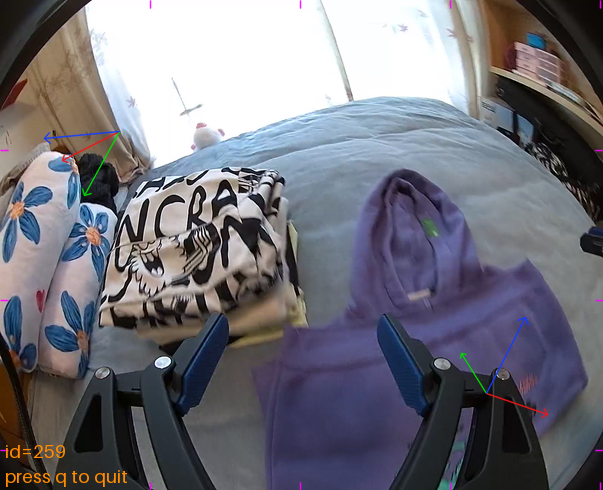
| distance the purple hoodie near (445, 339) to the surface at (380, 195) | 27.0 cm |
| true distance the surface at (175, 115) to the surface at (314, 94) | 69.7 cm |
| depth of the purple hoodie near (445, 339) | 24.7 cm |
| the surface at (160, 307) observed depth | 25.5 cm |
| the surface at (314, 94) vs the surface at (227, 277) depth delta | 62.4 cm |
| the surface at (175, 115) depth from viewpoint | 88.6 cm |
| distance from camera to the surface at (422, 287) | 31.1 cm |
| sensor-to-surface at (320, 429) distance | 22.4 cm |
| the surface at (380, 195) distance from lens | 39.7 cm |
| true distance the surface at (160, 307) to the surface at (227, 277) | 10.3 cm |
